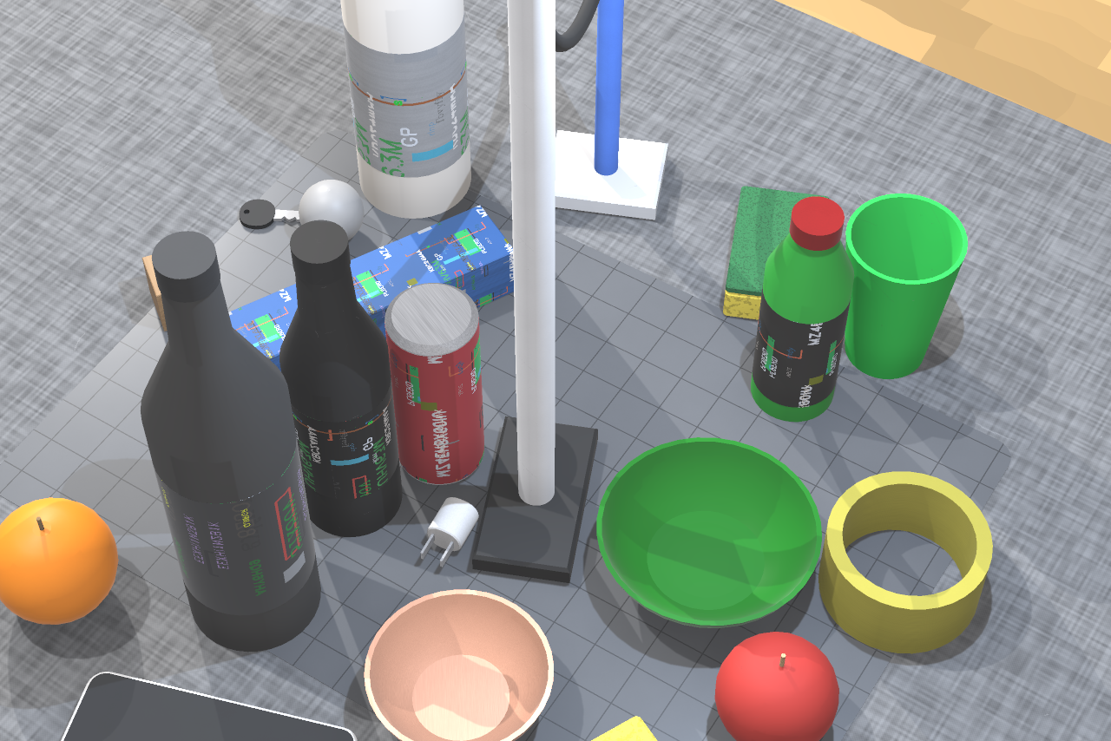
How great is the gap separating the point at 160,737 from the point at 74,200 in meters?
0.422

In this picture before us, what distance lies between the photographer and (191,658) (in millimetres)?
1191

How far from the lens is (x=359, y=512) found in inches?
48.12

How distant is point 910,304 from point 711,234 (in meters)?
0.189

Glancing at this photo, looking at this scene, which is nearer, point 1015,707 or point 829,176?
point 1015,707

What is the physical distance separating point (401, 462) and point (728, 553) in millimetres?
205

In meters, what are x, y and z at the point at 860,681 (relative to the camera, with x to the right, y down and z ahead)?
(0.173, 0.176, 1.182)

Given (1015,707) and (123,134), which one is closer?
(1015,707)

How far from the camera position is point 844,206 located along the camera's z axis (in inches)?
55.35

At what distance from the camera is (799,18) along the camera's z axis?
1.519 meters

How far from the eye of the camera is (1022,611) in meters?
1.211

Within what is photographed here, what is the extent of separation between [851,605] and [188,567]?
0.370 metres

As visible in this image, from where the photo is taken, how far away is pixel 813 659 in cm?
112.4

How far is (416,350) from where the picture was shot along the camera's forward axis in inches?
45.70

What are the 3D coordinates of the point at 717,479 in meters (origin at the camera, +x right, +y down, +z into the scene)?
(0.097, 0.065, 1.247)

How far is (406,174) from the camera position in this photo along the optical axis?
1.364 metres

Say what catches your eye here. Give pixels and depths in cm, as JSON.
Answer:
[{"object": "bowl", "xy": [709, 532], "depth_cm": 123.9}, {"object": "bottle", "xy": [339, 390], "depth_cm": 113.1}]

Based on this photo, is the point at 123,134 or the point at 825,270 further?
the point at 123,134
